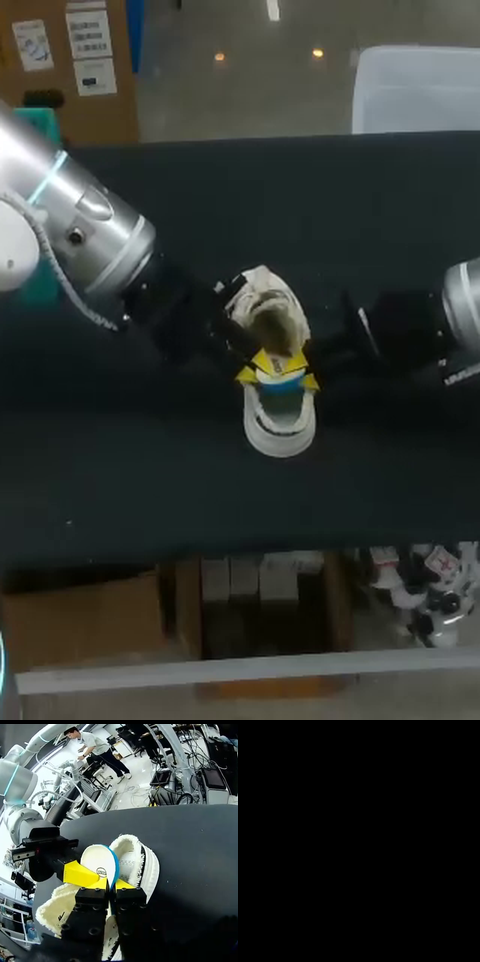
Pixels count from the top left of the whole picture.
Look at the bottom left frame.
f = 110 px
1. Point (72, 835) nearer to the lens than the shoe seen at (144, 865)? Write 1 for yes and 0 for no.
0
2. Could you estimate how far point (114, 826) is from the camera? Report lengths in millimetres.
Looks like 242 millimetres.
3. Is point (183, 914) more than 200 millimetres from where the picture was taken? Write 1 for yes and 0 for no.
0
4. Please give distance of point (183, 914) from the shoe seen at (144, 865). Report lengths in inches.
Around 3.4 inches, point to point.
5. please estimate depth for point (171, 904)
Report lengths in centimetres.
Somewhere near 10.8 centimetres.
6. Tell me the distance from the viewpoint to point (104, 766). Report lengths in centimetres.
332.7 centimetres from the camera.
